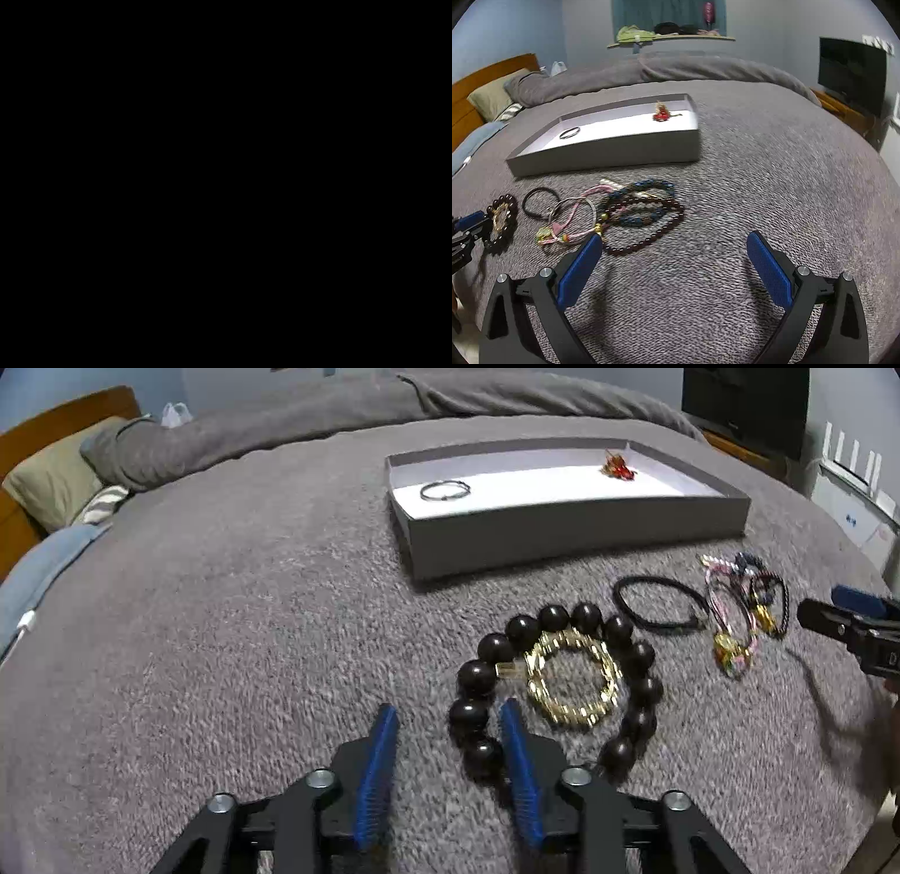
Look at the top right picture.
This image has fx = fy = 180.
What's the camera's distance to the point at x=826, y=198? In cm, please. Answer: 14.2
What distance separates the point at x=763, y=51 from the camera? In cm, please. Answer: 169.0
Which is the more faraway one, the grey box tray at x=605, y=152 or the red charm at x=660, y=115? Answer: red charm
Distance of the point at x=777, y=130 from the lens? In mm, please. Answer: 242
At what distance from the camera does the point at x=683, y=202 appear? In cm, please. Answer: 15.5
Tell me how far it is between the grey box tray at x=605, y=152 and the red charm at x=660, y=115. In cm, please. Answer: 14.9
